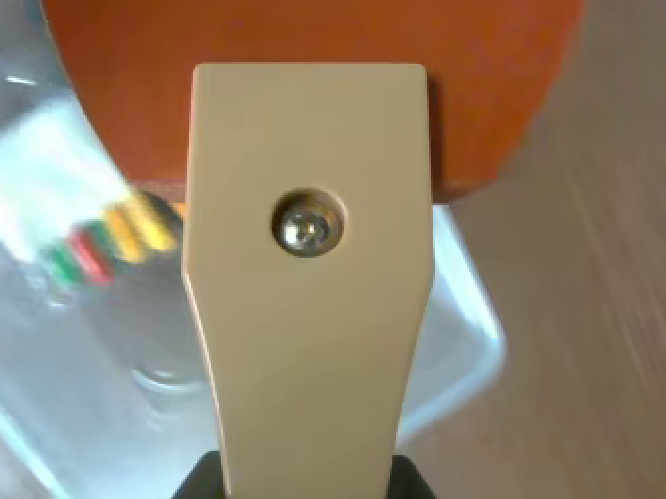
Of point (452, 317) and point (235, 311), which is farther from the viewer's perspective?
point (452, 317)

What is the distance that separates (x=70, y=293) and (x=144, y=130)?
0.27 metres

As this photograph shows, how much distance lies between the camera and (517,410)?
39.5 cm

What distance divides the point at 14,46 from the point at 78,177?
74 mm

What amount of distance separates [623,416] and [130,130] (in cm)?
40.8

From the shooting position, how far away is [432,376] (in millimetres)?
379

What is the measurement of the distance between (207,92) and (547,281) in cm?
33.2

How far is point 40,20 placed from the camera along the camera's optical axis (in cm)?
29.2

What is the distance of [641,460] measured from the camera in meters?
0.42

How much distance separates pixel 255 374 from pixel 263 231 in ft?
0.06

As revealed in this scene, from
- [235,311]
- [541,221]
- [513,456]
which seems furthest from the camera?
[513,456]

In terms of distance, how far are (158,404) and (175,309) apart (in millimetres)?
56

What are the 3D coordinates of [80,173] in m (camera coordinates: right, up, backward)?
(-0.112, 0.033, -0.279)

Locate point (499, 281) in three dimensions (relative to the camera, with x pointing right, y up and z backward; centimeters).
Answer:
(9.4, -1.8, -37.2)

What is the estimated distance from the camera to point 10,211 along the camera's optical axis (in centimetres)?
27.3

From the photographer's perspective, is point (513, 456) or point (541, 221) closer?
point (541, 221)

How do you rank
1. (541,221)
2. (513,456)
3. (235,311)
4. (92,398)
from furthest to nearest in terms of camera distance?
(513,456) → (541,221) → (92,398) → (235,311)

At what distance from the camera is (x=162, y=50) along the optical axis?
3.15 inches

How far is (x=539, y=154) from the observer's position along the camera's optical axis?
35.8 centimetres

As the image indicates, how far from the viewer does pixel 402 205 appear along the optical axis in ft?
0.26

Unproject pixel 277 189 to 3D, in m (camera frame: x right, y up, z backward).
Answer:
(-0.007, 0.007, -0.077)

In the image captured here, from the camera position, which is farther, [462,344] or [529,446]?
[529,446]

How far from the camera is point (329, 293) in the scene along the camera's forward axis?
0.252 feet
